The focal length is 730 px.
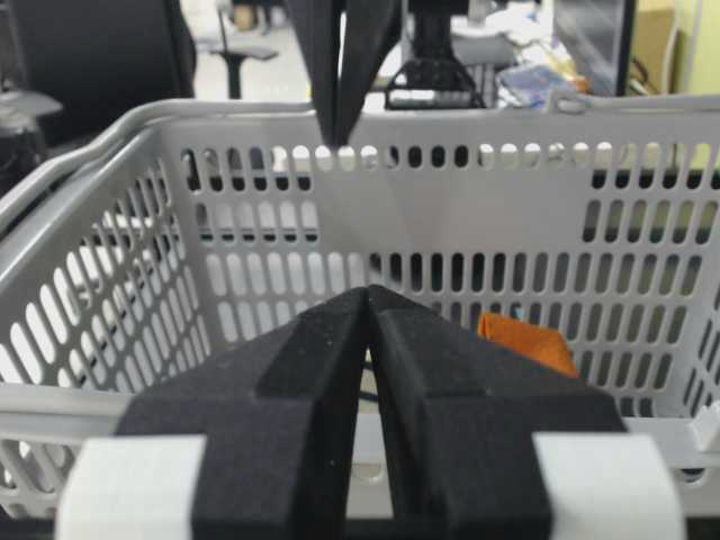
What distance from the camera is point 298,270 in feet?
1.51

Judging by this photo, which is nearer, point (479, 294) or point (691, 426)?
point (691, 426)

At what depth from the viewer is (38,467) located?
0.788 ft

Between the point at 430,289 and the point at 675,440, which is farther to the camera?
the point at 430,289

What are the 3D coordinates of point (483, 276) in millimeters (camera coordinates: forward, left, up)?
(449, -78, 3)

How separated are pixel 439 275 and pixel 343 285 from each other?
0.06 m

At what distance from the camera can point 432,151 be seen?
421mm

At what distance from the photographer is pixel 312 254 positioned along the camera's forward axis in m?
0.45

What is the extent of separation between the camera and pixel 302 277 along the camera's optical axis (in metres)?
0.46

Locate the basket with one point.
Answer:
(449, 225)

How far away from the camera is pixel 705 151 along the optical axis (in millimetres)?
401

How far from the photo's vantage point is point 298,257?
0.46 metres

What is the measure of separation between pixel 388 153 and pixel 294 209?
68 millimetres

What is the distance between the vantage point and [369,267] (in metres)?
0.46

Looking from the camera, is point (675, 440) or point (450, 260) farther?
point (450, 260)

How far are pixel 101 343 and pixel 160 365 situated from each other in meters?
0.06

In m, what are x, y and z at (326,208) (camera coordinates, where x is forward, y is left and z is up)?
(0.430, 0.017, 0.042)

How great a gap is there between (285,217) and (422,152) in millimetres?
93
